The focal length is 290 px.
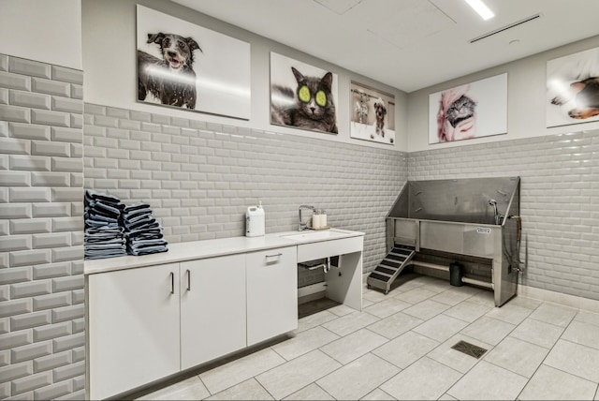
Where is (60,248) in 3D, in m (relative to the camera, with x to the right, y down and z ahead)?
(-1.42, 0.29, 1.70)

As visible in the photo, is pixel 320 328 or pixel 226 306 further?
pixel 320 328

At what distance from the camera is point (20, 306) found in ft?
5.27

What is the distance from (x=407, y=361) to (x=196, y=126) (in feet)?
9.25

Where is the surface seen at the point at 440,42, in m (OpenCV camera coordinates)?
(1.69, -1.89, 3.43)

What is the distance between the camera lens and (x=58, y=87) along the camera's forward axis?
5.54ft

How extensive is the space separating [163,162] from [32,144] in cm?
100

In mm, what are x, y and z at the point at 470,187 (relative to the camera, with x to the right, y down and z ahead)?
(2595, -192, 4352)

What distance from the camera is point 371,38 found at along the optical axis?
3.32m

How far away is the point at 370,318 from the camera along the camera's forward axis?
3.22 m

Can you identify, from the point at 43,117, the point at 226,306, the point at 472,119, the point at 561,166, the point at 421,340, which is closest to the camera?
the point at 43,117

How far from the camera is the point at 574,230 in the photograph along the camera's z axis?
3.49 meters

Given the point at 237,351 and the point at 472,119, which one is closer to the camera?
the point at 237,351

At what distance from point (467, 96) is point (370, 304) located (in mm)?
3423

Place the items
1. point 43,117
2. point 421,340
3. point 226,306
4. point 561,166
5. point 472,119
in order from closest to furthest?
point 43,117, point 226,306, point 421,340, point 561,166, point 472,119

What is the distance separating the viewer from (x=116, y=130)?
93.5 inches

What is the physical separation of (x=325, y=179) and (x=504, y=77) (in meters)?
2.89

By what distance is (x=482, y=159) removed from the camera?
167 inches

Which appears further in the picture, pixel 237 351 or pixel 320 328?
pixel 320 328

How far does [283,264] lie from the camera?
8.70 ft

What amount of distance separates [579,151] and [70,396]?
5.33m

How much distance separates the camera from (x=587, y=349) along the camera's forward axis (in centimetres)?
254

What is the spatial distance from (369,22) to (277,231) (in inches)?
97.3
